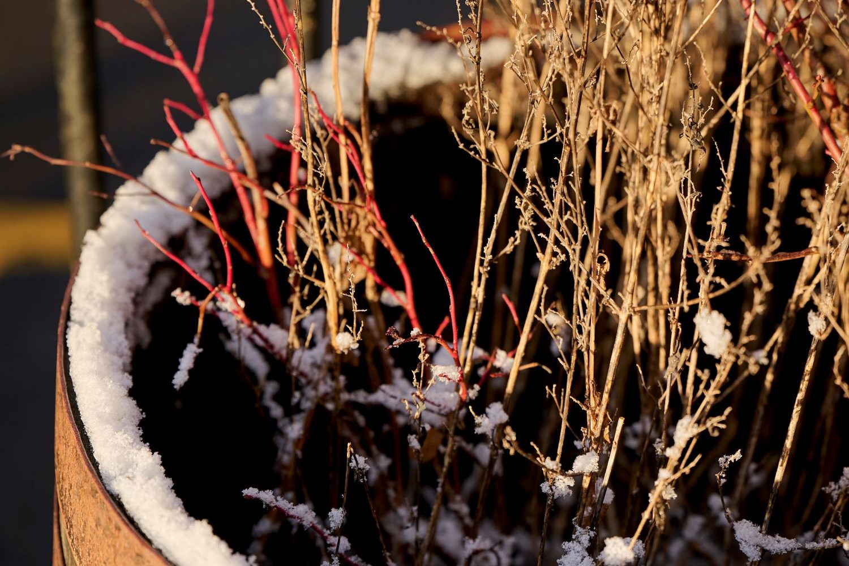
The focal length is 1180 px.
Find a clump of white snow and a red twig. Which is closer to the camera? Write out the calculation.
Clump of white snow: pixel (186, 363), depth ≈ 97.1 cm
Red twig: pixel (451, 307), depth ≈ 83.2 cm
Depths: 83.2 < 97.1
Answer: red twig
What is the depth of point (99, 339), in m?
0.90
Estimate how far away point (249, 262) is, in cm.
111.6
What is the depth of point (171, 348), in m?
1.02
